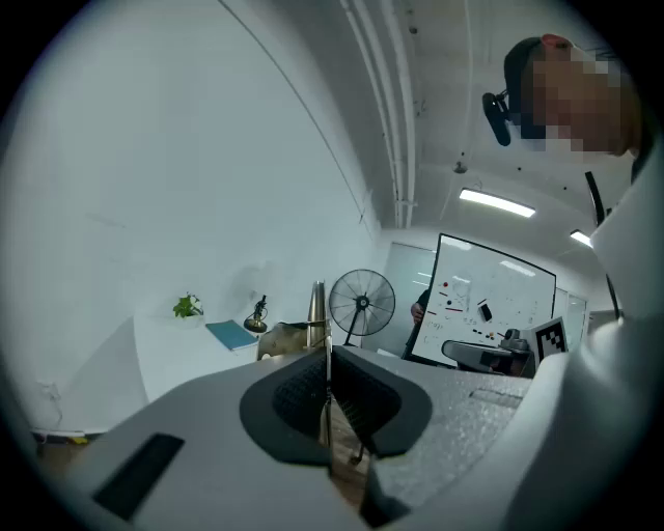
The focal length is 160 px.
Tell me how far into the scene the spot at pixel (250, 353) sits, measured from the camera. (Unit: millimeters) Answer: Approximately 548 mm.
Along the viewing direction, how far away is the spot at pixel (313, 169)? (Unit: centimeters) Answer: Approximately 110.0 cm.
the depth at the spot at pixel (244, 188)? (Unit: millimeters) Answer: Approximately 689 mm.
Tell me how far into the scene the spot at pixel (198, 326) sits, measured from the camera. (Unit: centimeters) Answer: Approximately 55.3 cm.
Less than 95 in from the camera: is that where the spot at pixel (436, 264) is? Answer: Yes.
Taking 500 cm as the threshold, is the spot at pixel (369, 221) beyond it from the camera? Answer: No.
